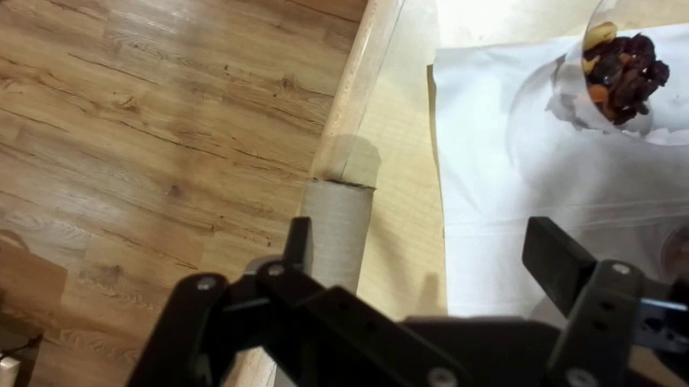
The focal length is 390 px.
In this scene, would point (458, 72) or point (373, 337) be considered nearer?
point (373, 337)

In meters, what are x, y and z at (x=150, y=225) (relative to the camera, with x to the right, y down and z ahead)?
(-0.558, 0.089, 1.121)

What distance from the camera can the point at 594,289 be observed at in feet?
0.327

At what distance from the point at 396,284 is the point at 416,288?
1.4 cm

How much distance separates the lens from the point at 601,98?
0.769ft

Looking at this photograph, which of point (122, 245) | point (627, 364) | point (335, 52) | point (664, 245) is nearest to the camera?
point (627, 364)

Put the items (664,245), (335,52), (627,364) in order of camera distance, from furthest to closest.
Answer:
(335,52), (664,245), (627,364)

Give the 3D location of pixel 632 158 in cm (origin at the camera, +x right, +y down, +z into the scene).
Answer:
(18.0, -2.3, 24.9)

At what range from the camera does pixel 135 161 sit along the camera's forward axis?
1115 millimetres

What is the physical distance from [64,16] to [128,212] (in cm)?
58.1

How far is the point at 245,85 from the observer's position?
1070 mm

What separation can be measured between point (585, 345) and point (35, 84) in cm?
145.1

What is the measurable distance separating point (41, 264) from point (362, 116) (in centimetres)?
129.8

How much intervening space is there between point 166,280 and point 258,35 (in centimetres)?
73.2

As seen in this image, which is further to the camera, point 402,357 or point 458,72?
point 458,72

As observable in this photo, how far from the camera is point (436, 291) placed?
26.7 centimetres

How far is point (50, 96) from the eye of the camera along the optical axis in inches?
44.43

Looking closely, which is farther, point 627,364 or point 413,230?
point 413,230

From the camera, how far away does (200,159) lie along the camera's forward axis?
109.4 centimetres

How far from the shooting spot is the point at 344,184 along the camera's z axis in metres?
0.247

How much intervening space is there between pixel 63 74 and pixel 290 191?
2.412 feet

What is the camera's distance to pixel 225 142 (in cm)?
108.4

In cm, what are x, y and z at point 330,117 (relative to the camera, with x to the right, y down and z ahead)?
(-1.2, -5.3, 27.0)
